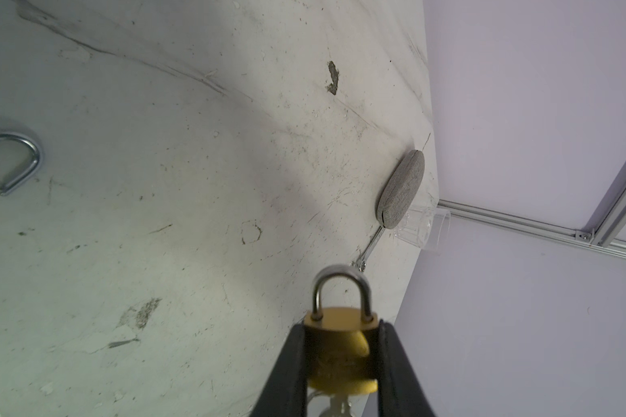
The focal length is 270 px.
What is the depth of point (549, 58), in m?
0.45
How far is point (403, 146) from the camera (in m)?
0.50
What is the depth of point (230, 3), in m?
0.18
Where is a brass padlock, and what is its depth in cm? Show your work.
Position in the image: (341, 330)
Edge pixels: (305, 329), (377, 330)
Apparent size = sqrt((377 - 305)**2 + (330 - 329)**2) = 72 px
Real size ~ 2.2 cm
Distance = focal length * real size / apparent size = 270 * 2.2 / 72 = 8.2 cm
